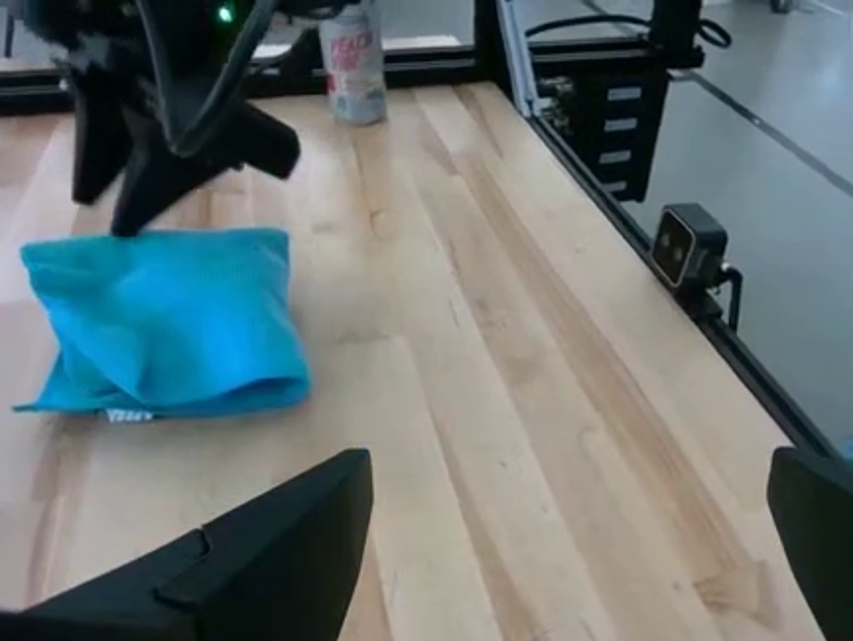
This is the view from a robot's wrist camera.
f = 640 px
### what sideways move puts the gripper in line with the teal cloth at x=168, y=316?
Left 19.6 centimeters

### how far ahead along the gripper direction is the teal cloth at x=168, y=316
22.7 centimeters

